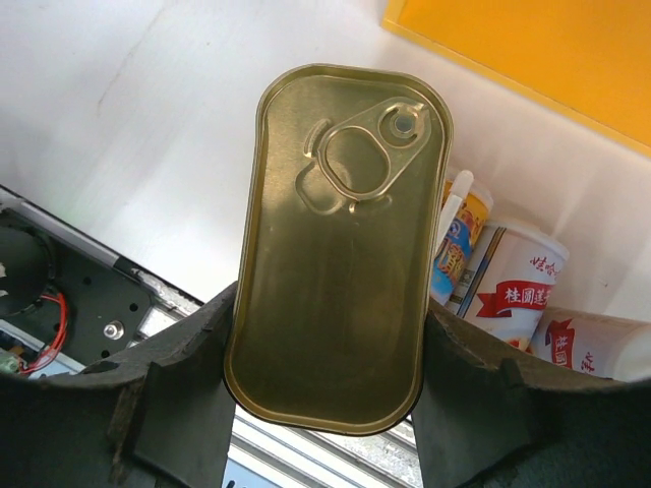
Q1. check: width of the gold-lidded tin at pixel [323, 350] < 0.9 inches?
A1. No

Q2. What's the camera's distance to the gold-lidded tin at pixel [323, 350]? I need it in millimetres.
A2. 109 millimetres

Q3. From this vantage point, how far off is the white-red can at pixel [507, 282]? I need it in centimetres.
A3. 26 centimetres

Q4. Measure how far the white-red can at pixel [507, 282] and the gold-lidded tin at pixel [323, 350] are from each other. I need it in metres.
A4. 0.19 metres

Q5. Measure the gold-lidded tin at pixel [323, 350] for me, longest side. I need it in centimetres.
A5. 10 centimetres

